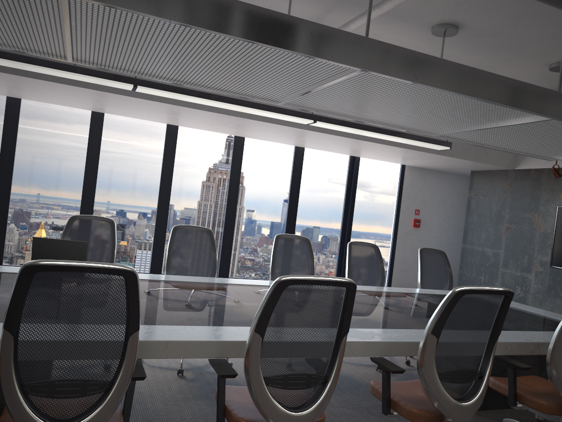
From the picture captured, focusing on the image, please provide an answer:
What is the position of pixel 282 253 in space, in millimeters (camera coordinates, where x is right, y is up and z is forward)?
(14, -437, 4997)

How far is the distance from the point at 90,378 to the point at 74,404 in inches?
4.1

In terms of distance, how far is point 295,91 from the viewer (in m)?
3.67

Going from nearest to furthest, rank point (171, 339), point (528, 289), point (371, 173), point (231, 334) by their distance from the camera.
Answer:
point (171, 339) < point (231, 334) < point (528, 289) < point (371, 173)

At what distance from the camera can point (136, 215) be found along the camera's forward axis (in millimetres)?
7813

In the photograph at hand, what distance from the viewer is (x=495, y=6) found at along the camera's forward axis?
4.15 meters

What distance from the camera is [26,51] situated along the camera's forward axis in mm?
3381

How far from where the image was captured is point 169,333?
240 cm

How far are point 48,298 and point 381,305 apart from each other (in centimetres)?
272

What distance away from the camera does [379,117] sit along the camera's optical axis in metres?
4.24

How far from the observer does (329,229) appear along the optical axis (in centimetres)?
915

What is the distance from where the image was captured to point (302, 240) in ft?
16.8

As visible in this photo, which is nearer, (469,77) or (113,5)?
(113,5)

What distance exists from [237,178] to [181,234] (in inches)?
155

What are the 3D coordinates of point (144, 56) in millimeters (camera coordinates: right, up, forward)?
(-900, 1016, 3213)

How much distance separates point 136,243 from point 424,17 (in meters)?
5.45

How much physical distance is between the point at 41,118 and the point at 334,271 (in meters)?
5.58

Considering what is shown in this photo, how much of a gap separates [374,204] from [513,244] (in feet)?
8.40

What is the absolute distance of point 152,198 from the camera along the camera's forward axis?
25.9 feet

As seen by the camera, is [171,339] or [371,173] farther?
[371,173]

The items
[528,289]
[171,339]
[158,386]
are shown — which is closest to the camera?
[171,339]

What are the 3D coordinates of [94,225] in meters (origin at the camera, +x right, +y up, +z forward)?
(-1.66, -0.12, 4.31)
